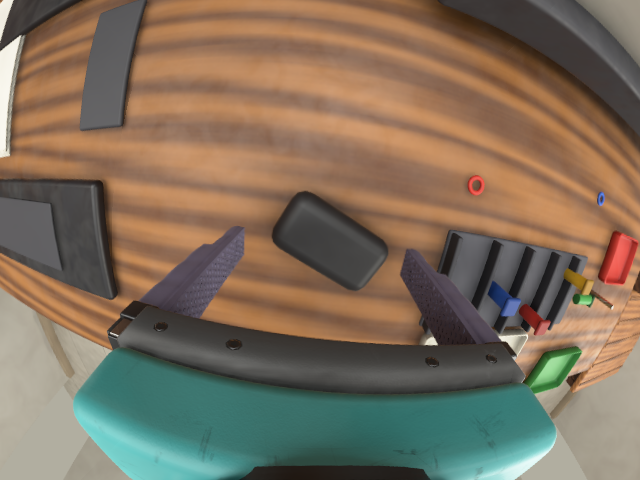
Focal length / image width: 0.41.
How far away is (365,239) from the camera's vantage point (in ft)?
0.753

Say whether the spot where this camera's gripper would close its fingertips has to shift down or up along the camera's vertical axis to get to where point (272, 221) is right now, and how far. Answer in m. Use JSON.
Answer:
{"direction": "up", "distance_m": 0.027}

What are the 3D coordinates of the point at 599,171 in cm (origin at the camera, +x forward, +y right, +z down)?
(21.8, 40.0, -9.8)

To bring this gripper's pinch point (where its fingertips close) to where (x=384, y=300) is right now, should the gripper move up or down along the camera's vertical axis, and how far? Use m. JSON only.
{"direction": "down", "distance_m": 0.057}

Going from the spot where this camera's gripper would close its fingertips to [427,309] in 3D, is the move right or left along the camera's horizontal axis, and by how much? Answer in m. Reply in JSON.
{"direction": "right", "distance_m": 0.063}

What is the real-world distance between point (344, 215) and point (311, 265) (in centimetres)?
5.4

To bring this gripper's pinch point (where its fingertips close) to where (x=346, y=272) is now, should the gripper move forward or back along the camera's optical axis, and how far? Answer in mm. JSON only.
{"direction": "forward", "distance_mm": 30}

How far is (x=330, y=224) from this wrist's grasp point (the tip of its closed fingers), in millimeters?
28

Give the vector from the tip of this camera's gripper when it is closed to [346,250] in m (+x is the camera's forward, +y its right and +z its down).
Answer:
(0.023, 0.019, 0.000)

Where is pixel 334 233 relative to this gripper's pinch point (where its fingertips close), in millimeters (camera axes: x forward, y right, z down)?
(18, 9, -15)

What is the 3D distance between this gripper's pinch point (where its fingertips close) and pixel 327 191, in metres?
0.064

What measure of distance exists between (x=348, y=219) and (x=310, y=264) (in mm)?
53

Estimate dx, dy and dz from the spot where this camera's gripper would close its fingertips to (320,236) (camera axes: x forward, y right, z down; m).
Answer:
(0.019, -0.003, -0.012)

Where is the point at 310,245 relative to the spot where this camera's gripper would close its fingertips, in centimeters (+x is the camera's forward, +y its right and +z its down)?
(2.2, -1.2, -0.5)

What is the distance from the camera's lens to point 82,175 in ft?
0.769

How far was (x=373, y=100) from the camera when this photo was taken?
0.214 metres

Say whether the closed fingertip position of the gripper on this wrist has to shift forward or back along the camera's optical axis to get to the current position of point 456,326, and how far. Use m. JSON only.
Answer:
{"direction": "back", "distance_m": 0.093}

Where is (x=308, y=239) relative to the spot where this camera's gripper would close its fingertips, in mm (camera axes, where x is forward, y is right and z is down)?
(20, -14, -10)

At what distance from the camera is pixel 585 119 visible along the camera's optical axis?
7.76 inches

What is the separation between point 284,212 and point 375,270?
0.322 feet
